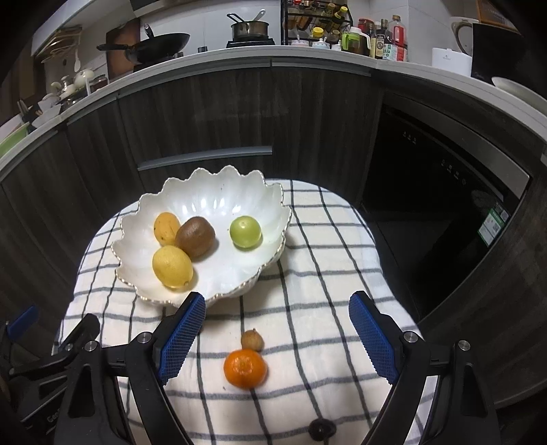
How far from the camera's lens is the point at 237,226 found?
0.307 metres

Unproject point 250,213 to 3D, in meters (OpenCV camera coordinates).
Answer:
(-0.048, -0.040, 0.374)

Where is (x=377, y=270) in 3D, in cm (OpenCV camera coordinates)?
(15.9, 5.4, 30.3)

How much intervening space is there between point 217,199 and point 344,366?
357 millimetres

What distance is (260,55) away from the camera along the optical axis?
19.08 inches

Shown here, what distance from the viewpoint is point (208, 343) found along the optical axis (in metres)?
0.229

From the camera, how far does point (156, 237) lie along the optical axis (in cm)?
32.0

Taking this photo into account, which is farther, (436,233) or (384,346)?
(436,233)

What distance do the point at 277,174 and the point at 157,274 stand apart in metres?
0.689

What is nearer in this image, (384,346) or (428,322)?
(384,346)

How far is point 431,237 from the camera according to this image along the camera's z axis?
18.33 inches

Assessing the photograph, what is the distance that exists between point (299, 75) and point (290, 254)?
61.7cm

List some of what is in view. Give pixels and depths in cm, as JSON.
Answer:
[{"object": "small brown longan", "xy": [252, 339], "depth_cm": 21.5}, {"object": "scalloped white bowl", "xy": [218, 191], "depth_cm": 40.1}, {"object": "tangerine", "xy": [244, 368], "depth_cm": 18.1}, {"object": "lemon", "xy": [172, 266], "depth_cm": 24.6}]

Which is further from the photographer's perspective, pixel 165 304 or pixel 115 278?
pixel 115 278

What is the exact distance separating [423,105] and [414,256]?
454 millimetres

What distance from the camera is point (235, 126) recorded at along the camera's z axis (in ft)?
2.249

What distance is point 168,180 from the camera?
1.201ft

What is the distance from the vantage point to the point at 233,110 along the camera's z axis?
0.638 metres
